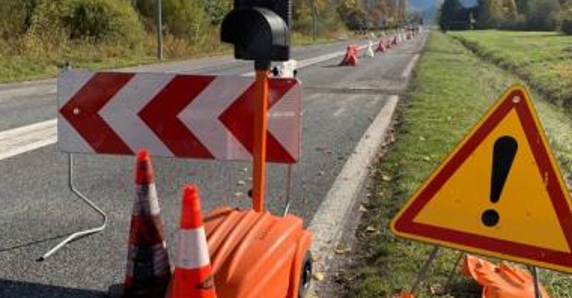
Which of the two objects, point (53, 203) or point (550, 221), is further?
point (53, 203)

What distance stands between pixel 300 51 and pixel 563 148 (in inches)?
1187

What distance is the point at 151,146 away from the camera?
469 cm

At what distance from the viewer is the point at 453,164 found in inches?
125

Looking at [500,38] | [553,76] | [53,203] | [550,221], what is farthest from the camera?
[500,38]

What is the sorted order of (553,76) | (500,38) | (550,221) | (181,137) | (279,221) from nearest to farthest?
(550,221) → (279,221) → (181,137) → (553,76) → (500,38)

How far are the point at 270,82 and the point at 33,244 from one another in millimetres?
2017

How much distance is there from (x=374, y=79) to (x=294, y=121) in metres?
14.4

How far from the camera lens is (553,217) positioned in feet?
9.66

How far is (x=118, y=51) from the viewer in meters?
27.7

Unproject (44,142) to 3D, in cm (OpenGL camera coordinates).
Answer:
(-303, 9, -856)

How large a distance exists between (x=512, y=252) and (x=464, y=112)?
27.1 feet

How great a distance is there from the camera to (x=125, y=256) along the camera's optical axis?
14.9 ft

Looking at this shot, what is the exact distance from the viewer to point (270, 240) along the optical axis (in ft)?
11.9

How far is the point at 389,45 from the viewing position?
43.6 meters

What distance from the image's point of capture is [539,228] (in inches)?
117

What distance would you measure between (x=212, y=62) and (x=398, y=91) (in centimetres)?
1252

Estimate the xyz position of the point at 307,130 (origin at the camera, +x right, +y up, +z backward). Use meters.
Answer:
(0.32, 0.28, -9.68)

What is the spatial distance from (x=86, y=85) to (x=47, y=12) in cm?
2499

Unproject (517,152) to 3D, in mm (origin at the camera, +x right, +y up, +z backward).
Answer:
(1075, -18, -3014)

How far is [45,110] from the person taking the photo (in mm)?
11618

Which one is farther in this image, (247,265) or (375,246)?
(375,246)

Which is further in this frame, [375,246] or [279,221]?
[375,246]
